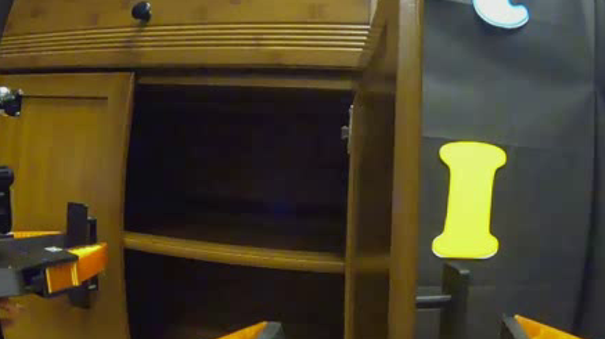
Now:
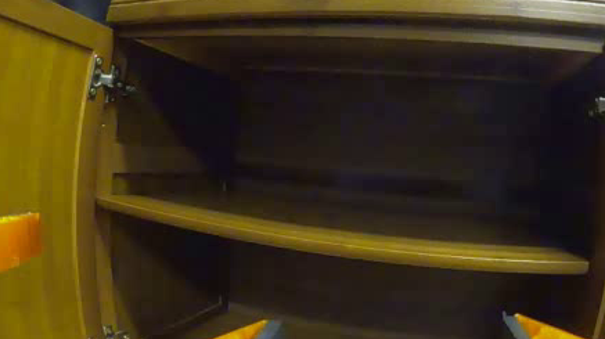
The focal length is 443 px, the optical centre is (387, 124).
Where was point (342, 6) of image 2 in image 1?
[151, 60]
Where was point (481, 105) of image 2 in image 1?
[306, 134]
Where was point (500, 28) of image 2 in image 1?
[266, 73]
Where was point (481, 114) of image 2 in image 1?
[306, 142]
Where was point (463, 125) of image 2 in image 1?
[290, 152]
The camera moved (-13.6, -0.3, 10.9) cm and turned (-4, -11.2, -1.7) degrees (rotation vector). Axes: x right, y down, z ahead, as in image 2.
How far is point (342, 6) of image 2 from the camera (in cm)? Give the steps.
Same point in image 1: (151, 60)
Lens distortion: too large to triangulate
Depth by eye ~ 38.6 cm
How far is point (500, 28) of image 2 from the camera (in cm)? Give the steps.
Same point in image 1: (266, 73)
Lens distortion: too large to triangulate
Depth by eye ~ 37.1 cm
